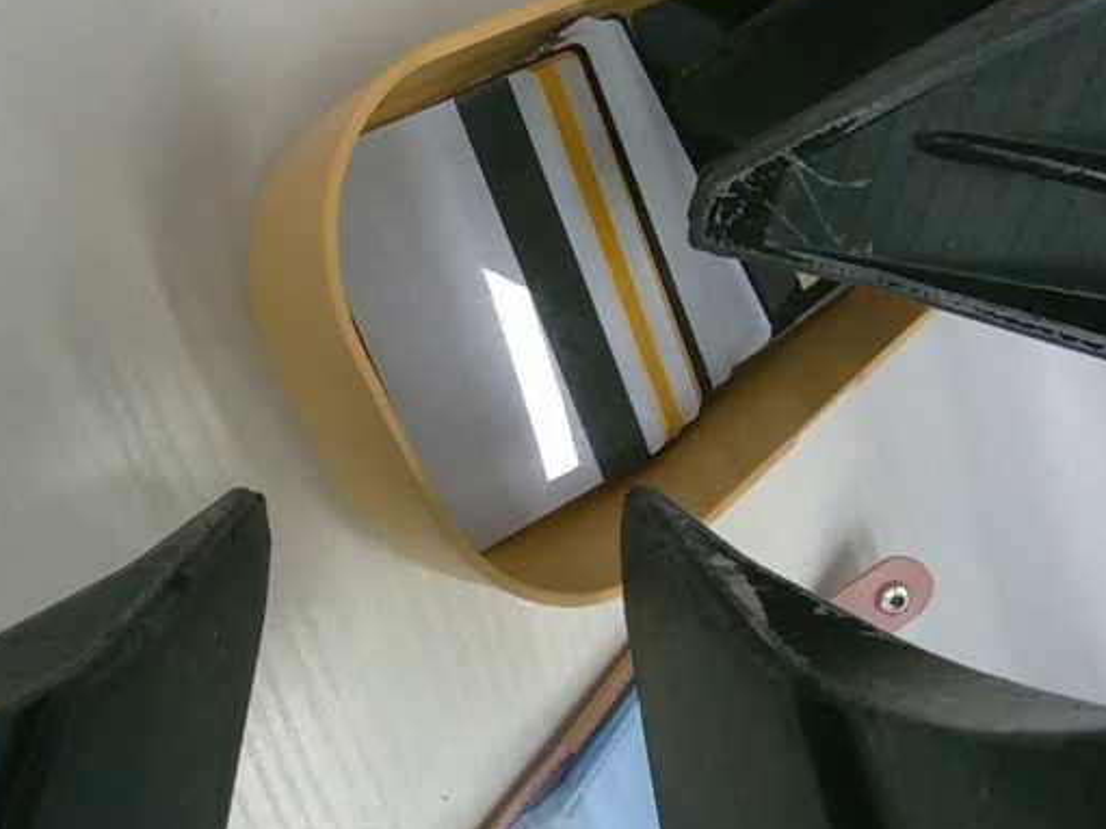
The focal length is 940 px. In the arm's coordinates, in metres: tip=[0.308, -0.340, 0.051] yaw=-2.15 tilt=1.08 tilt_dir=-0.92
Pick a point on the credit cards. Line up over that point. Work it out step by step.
Credit cards: at (540, 304)
Spot straight below the gripper: (420, 508)
Gap right in the image ≈ 0.038 m
Gap up in the image ≈ 0.040 m
Image right, in the arm's axes = (cos(yaw), sin(yaw)) = (cos(-2.15), sin(-2.15)) = (-0.547, -0.837)
Image up, in the arm's axes = (-sin(yaw), cos(yaw)) = (0.837, -0.547)
Move = gap right × image right + gap up × image up = 0.038 × (-0.547, -0.837) + 0.040 × (0.837, -0.547) = (0.013, -0.054) m
Goal = tip + move = (0.308, -0.340) + (0.013, -0.054) = (0.321, -0.394) m
Length of the move = √(0.013² + (-0.054)²) = 0.056 m
Already lined up (within 0.02 m)? 0.056 ≥ 0.02, so no
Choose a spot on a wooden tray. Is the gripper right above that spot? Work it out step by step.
Wooden tray: at (297, 314)
Spot straight below the gripper: (420, 508)
Gap right in the image ≈ -0.019 m
Gap up in the image ≈ 0.032 m
Image right, in the arm's axes = (cos(yaw), sin(yaw)) = (cos(-2.15), sin(-2.15)) = (-0.547, -0.837)
Image up, in the arm's axes = (-sin(yaw), cos(yaw)) = (0.837, -0.547)
Move = gap right × image right + gap up × image up = -0.019 × (-0.547, -0.837) + 0.032 × (0.837, -0.547) = (0.037, -0.002) m
Goal = tip + move = (0.308, -0.340) + (0.037, -0.002) = (0.345, -0.342) m
Length of the move = √(0.037² + (-0.002)²) = 0.037 m
Lined up (within 0.02 m)? 0.037 ≥ 0.02, so no
